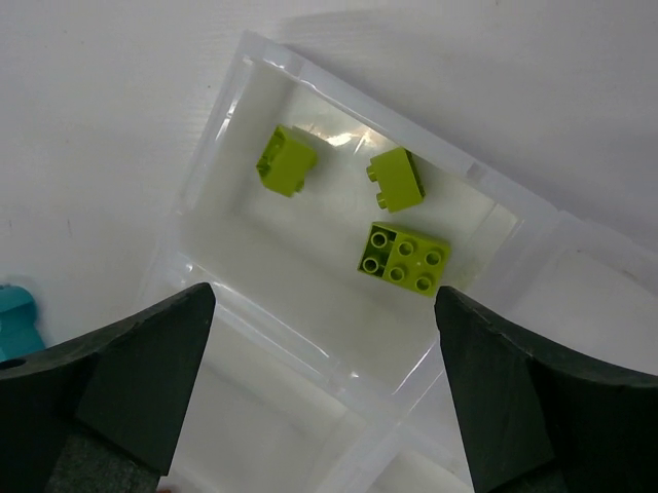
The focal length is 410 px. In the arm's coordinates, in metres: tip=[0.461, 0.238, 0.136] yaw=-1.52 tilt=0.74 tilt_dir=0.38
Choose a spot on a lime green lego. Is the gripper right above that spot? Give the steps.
Lime green lego: at (405, 257)
Where the gripper would land: (374, 248)
Gap right in the picture ~ 0.019 m
Gap up in the picture ~ -0.003 m
Picture right, in the arm's axes = (cos(yaw), sin(yaw)) = (cos(-1.52), sin(-1.52)) = (0.051, -0.999)
Picture up, in the arm's axes = (-sin(yaw), cos(yaw)) = (0.999, 0.051)
Move = gap right * picture right + gap up * picture up = 0.019 * (0.051, -0.999) + (-0.003) * (0.999, 0.051) = (-0.002, -0.019) m
Goal = tip + move = (0.461, 0.238) + (-0.002, -0.019) = (0.459, 0.219) m
Distance to move = sqrt((-0.002)**2 + (-0.019)**2) = 0.019 m
Lined up (within 0.02 m)? 0.019 < 0.02, so yes
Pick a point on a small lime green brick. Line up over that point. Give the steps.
Small lime green brick: at (392, 168)
Where the gripper would land: (374, 248)
Gap right in the picture ~ 0.012 m
Gap up in the picture ~ 0.045 m
Picture right, in the arm's axes = (cos(yaw), sin(yaw)) = (cos(-1.52), sin(-1.52)) = (0.051, -0.999)
Picture up, in the arm's axes = (-sin(yaw), cos(yaw)) = (0.999, 0.051)
Move = gap right * picture right + gap up * picture up = 0.012 * (0.051, -0.999) + 0.045 * (0.999, 0.051) = (0.046, -0.010) m
Goal = tip + move = (0.461, 0.238) + (0.046, -0.010) = (0.507, 0.228) m
Distance to move = sqrt(0.046**2 + (-0.010)**2) = 0.047 m
Lined up before the move (within 0.02 m)? 0.047 >= 0.02, so no
